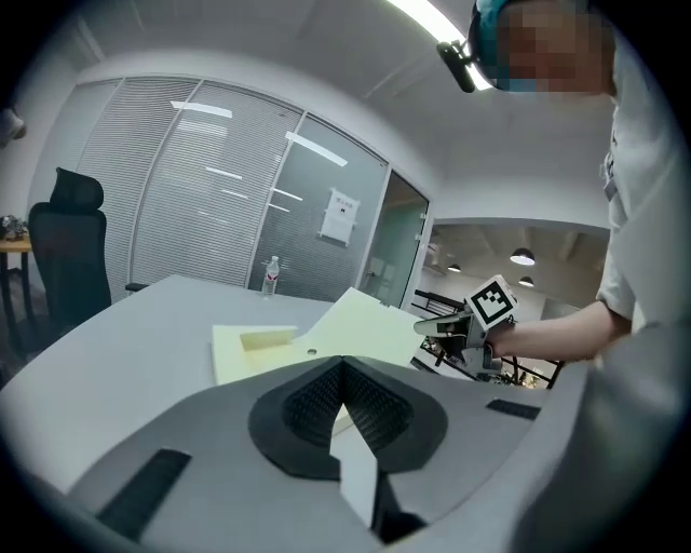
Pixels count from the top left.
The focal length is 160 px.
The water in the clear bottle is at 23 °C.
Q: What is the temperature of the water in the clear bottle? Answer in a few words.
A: 23 °C
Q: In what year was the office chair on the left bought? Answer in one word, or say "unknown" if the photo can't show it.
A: Unknown
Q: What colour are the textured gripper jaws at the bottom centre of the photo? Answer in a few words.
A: Black
Q: the spot seen at (x=312, y=336) further from lens than the spot at (x=326, y=202)
(Y/N)
A: N
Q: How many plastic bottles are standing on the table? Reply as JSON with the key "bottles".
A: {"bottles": 1}
Q: Looking at this photo, would you say the spot at (x=474, y=153) is nearer to the camera than the spot at (x=222, y=169)? (Y/N)
A: N
